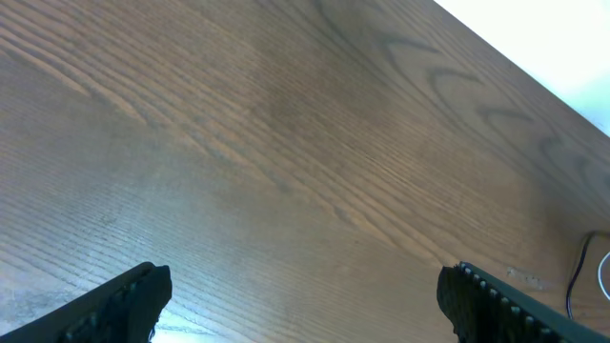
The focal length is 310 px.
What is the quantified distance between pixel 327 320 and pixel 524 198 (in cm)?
37.5

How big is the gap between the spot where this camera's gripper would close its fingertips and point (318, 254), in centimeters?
30.7

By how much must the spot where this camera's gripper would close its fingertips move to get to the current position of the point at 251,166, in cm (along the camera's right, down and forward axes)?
(-6.6, -4.0, 27.6)

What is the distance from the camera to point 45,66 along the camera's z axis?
31.3 cm

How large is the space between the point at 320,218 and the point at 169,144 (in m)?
0.200

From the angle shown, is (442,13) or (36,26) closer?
(36,26)

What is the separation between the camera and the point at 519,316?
68 mm

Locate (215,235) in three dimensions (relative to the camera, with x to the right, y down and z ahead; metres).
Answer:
(-0.106, 0.074, 0.357)

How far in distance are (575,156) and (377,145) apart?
0.392 meters

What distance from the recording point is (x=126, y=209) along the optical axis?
1.086 feet

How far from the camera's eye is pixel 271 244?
376 millimetres

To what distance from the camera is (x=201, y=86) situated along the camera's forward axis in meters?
0.357

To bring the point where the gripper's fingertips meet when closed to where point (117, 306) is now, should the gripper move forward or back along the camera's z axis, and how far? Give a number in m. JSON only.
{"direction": "back", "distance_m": 0.019}

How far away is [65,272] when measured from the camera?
1.027 feet

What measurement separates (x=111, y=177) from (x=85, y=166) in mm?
28

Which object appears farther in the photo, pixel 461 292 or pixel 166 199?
pixel 166 199

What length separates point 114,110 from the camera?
0.330 m

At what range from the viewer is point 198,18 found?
0.359 metres

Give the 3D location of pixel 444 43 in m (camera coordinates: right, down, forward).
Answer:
(0.206, -0.193, 0.461)

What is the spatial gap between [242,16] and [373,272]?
0.366 m

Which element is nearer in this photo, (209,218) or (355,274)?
(209,218)

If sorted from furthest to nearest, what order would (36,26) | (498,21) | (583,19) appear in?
(498,21)
(583,19)
(36,26)

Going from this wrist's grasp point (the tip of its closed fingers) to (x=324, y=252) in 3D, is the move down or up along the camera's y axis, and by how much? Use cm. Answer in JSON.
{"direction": "down", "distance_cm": 6.9}

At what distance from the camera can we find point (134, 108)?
336 millimetres

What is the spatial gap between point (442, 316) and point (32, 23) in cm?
61.1

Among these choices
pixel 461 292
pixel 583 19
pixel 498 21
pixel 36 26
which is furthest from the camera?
pixel 498 21

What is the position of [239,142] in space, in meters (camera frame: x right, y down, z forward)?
(-0.080, -0.035, 0.368)
